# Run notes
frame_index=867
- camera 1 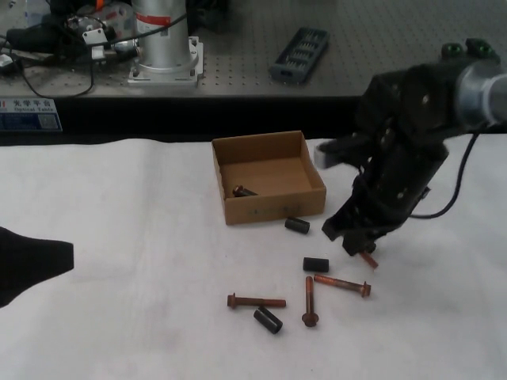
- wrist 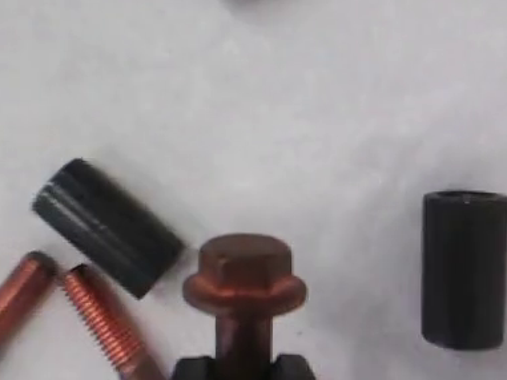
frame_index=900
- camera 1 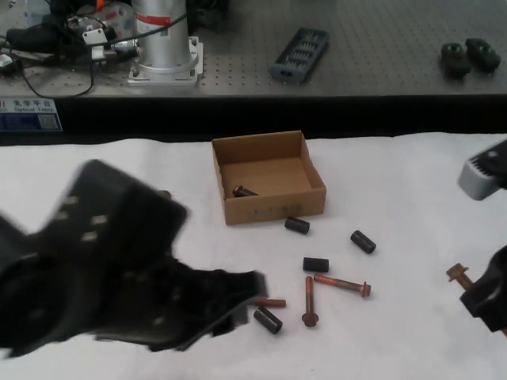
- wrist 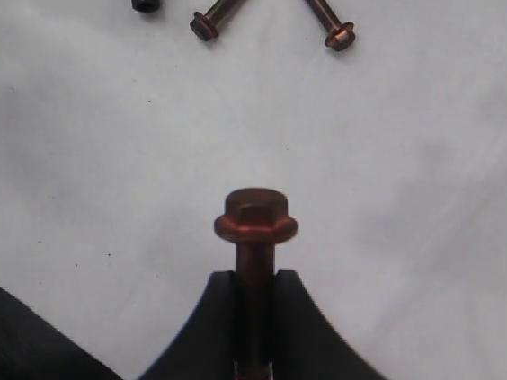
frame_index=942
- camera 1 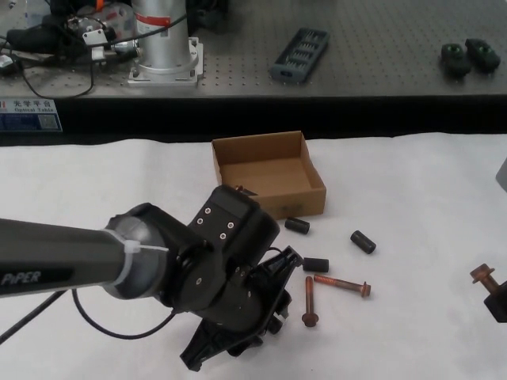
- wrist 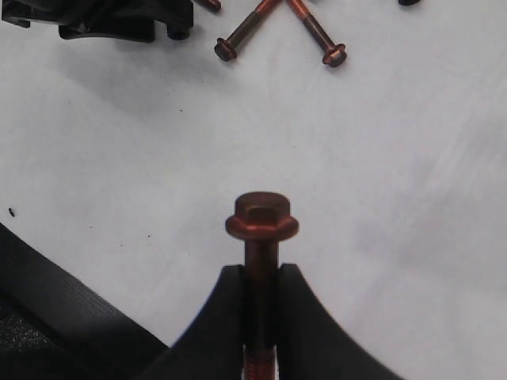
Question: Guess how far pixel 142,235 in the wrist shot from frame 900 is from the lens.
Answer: 30 centimetres

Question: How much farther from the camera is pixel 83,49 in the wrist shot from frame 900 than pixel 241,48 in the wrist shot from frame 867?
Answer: 14 centimetres

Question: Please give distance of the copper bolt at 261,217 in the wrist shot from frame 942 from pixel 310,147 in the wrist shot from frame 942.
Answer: 22 centimetres

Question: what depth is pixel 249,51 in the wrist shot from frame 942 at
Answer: 32 centimetres

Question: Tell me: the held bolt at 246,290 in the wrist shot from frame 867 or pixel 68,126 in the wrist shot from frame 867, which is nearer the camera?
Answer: the held bolt at 246,290 in the wrist shot from frame 867

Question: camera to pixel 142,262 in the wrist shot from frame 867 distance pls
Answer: 15 centimetres

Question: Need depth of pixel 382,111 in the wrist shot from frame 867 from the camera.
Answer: 15 centimetres

